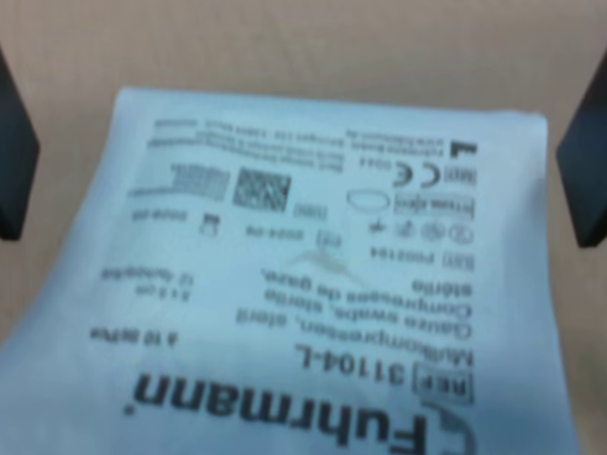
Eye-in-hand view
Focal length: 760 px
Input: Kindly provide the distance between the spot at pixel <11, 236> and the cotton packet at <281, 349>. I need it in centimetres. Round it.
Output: 4
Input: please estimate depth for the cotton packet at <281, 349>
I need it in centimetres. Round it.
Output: 10
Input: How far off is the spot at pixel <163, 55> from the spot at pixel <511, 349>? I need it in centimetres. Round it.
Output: 12
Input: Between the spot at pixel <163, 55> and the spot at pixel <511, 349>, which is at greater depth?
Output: spot at pixel <163, 55>
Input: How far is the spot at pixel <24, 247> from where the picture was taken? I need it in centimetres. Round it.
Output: 14
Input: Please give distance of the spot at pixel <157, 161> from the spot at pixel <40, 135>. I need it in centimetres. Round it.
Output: 6
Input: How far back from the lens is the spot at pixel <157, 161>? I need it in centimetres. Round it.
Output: 12
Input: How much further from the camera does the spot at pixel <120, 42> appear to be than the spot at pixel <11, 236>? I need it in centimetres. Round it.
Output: 8
